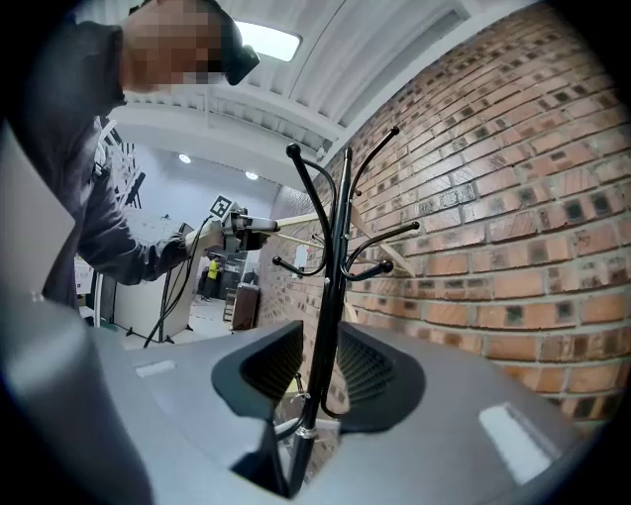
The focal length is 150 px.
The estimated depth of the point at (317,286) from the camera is 91.3 centimetres.
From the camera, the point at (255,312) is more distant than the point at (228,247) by 245.6 centimetres.
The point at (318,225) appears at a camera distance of 114.1 centimetres.
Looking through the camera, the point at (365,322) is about 49.9 centimetres away.
